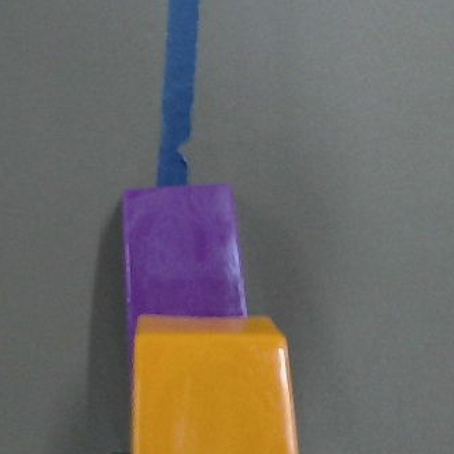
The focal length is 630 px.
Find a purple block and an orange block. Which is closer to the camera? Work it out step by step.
Purple block: at (180, 229), depth: about 17.3 cm
Orange block: at (213, 401), depth: about 12.5 cm
Depths: 12.5 < 17.3
Closer: orange block
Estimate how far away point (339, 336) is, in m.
0.196
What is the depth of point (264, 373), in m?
0.126
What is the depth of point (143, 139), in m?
0.201
